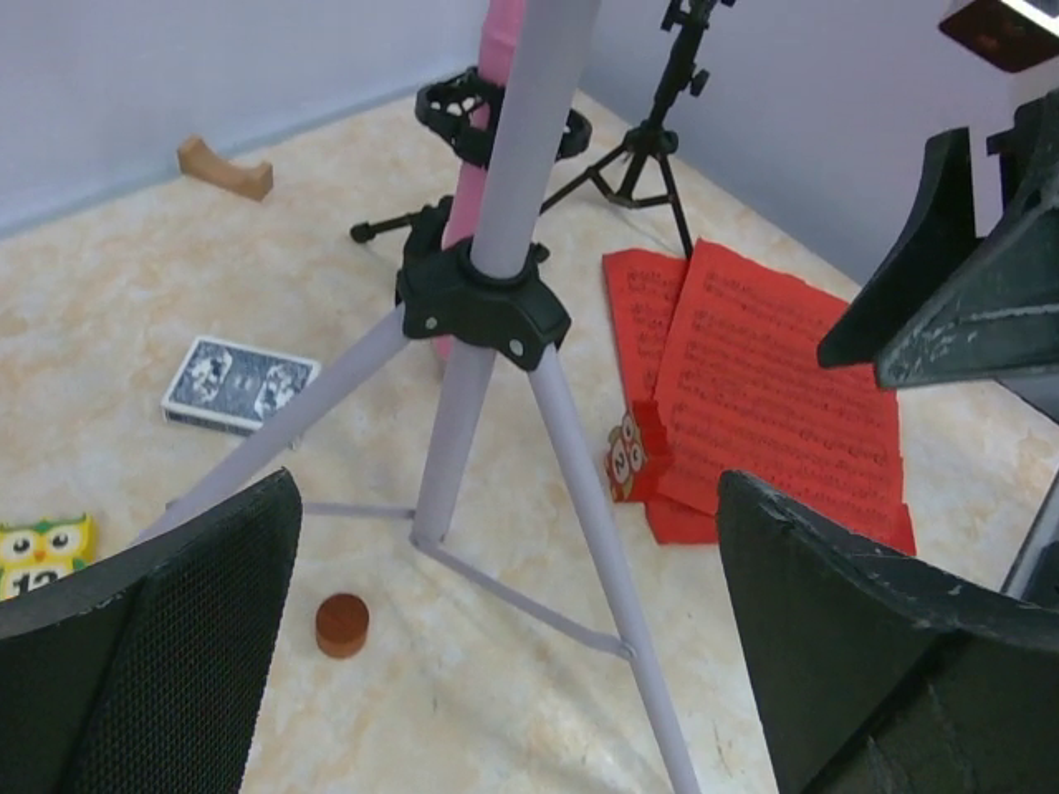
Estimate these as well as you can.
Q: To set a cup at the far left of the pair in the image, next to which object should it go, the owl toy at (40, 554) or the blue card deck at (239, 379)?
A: the owl toy
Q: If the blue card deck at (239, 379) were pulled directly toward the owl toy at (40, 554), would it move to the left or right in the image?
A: left
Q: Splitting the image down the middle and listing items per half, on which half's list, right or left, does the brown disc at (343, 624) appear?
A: left
